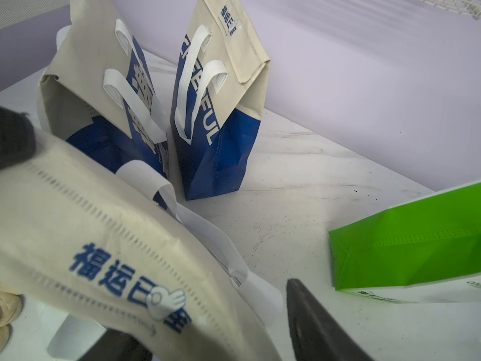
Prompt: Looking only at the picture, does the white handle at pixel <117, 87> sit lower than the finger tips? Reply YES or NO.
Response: NO

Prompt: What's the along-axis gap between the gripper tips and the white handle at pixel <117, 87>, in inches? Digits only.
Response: 6

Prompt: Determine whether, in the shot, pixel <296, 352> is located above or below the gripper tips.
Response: below

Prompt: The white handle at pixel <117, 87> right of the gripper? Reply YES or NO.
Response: NO

